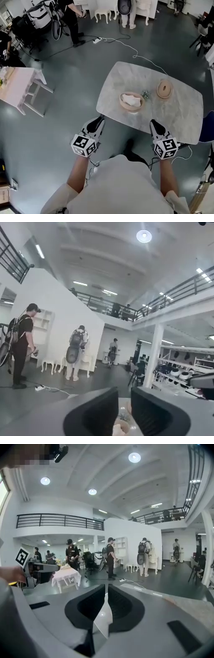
Q1. Along the viewing direction, how far away is the spot at pixel x=193, y=395?
(A) 6.76 m
(B) 14.40 m
(C) 3.18 m
(D) 1.49 m
A1. (D)

Q2. So how far away from us is the spot at pixel x=150, y=378 in this picture?
(A) 2.76 m
(B) 1.93 m
A2. (A)

Q3. Give me the depth of the spot at pixel x=163, y=313.
(A) 2.85 m
(B) 1.49 m
A3. (A)

